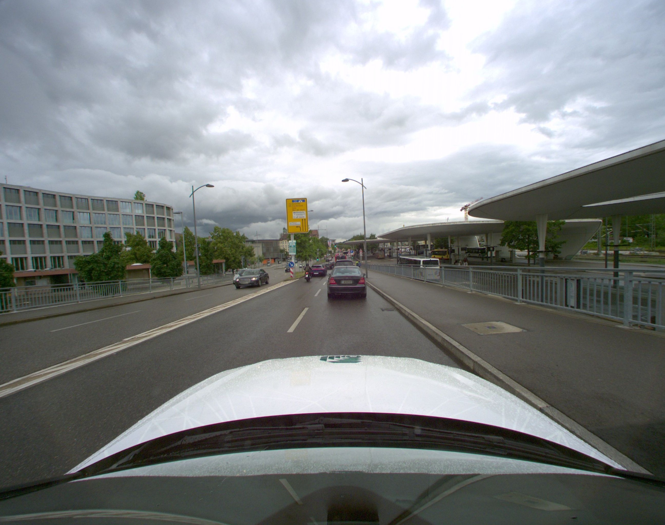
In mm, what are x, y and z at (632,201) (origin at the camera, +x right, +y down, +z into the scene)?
(22262, -4404, 18734)

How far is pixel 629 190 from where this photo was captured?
35.3ft

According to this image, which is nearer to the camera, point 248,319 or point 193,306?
point 248,319

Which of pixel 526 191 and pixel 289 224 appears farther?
pixel 289 224

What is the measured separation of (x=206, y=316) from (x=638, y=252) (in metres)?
95.9

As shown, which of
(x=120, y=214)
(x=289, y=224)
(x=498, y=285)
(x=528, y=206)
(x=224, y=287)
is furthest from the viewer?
(x=120, y=214)

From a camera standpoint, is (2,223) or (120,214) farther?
(120,214)

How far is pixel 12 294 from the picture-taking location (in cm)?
1015

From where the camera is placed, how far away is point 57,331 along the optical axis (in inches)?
263

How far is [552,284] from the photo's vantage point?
5.70 metres

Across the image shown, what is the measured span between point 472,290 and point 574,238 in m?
57.4

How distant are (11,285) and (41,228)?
7088 cm

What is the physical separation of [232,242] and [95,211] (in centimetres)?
4169

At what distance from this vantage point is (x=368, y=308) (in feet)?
26.6

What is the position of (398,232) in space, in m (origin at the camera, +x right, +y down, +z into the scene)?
(11.06, -5.03, 44.59)

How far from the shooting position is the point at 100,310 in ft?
35.1

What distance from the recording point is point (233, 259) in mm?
56548

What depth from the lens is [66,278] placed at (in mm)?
39569

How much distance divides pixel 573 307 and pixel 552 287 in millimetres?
610

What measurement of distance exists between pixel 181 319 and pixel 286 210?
66.7 ft

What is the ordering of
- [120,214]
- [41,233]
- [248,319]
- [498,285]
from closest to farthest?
[248,319], [498,285], [41,233], [120,214]

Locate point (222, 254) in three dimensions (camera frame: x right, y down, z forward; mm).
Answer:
(-24834, -1384, 53984)

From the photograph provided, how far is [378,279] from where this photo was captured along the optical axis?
18.6m
